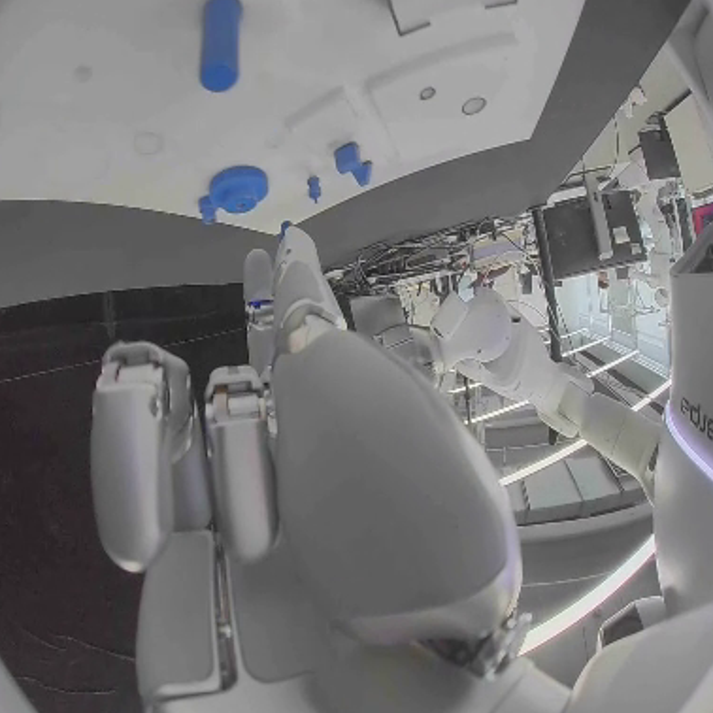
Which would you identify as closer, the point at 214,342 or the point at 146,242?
the point at 146,242

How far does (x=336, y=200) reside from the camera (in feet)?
1.096

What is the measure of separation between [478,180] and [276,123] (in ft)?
1.075

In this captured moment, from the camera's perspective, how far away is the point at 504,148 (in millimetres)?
250

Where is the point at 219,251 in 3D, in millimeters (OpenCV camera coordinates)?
(-241, -146, 395)

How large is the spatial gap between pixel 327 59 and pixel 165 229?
26.2 cm

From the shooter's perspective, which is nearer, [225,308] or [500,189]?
[500,189]

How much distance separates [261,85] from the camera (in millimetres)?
120

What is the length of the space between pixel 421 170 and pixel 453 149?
2.23 inches

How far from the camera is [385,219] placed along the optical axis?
18.68 inches

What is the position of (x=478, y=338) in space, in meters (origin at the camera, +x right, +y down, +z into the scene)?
(0.154, -0.017, 0.301)

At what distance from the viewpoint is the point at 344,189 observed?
0.303 m

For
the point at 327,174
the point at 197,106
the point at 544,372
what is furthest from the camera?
the point at 544,372

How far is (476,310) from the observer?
0.980ft

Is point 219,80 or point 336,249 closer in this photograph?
point 219,80

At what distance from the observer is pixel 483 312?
296 mm

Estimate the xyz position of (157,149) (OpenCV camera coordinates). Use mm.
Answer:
(-152, -123, 132)

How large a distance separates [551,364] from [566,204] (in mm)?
1157

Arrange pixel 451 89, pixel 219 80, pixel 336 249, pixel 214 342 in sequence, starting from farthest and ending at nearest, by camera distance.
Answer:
1. pixel 214 342
2. pixel 336 249
3. pixel 451 89
4. pixel 219 80

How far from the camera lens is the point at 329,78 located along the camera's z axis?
0.128 m

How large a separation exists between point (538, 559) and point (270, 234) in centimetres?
368.7

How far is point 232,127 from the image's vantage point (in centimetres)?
14.7

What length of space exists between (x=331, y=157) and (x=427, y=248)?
1.780 ft
